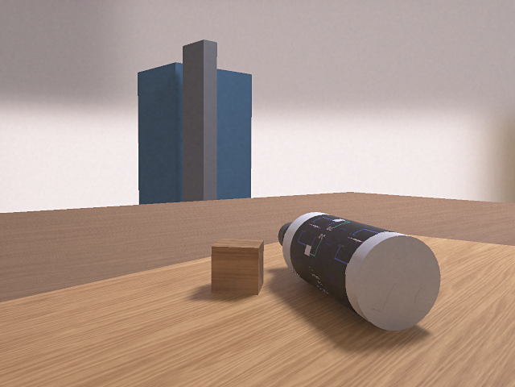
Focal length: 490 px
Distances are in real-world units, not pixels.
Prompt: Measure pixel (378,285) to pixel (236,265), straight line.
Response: approximately 13.3 cm

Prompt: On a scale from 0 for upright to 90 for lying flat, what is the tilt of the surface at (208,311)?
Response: approximately 90°

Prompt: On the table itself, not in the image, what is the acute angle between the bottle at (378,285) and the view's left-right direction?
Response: approximately 74°

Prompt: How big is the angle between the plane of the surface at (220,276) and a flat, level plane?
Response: approximately 90°

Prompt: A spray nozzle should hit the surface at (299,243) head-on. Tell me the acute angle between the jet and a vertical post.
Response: approximately 72°

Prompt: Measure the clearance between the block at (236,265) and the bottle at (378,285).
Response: approximately 1.8 cm

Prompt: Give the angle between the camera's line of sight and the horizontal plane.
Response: approximately 4°

